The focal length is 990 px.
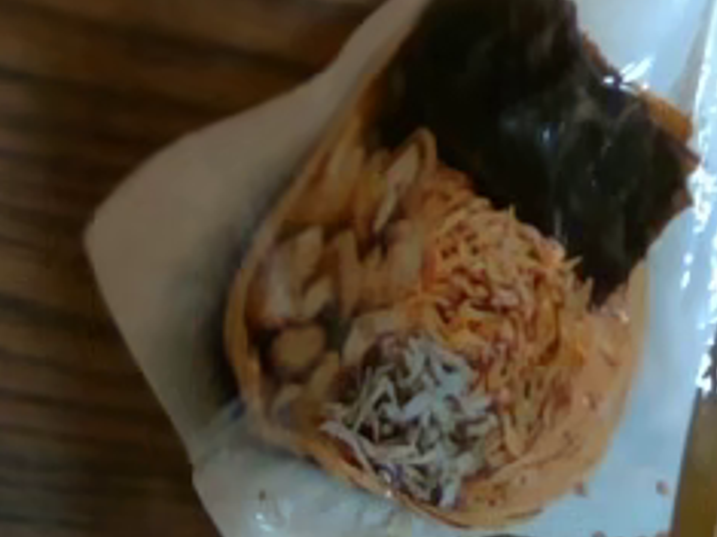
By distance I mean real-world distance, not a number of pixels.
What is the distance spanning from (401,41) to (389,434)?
2.8 cm

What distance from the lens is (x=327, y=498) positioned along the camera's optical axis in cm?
8.3

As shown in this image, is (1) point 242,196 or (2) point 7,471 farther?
(2) point 7,471

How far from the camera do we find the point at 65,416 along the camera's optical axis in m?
0.101

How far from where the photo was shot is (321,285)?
7.3 cm

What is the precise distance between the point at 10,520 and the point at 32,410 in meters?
0.012

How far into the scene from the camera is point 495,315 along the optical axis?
0.223 ft

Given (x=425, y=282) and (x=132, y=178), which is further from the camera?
(x=132, y=178)

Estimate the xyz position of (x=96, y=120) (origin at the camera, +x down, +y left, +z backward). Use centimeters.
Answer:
(-1.4, 2.4, -9.7)

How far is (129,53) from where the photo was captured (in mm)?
96

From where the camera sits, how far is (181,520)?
0.339ft

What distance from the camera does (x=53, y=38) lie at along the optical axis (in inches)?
3.76

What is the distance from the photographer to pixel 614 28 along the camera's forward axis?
0.223ft

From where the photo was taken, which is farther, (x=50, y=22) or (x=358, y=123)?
(x=50, y=22)

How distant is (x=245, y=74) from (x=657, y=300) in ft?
0.151

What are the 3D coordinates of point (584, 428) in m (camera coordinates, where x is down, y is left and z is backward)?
(0.012, -0.016, -0.070)

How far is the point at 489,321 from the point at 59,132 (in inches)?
1.93

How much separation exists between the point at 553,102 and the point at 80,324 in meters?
0.054

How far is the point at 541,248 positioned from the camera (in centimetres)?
6.8

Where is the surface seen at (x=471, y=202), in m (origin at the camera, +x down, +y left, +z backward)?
(-0.004, -0.008, -0.068)
